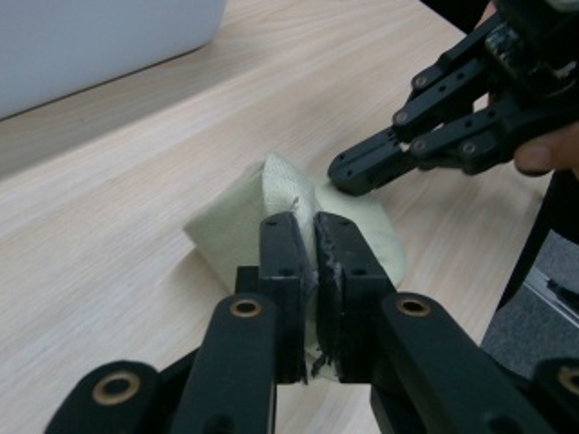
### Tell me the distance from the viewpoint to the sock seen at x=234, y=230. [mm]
Around 139 mm

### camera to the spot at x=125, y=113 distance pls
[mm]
Around 211 mm

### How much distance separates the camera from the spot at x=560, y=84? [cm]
Around 17.2 cm

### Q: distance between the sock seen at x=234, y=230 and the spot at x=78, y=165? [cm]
Around 9.7 cm

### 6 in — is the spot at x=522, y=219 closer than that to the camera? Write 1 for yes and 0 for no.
0

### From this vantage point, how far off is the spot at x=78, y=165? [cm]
Around 18.3 cm

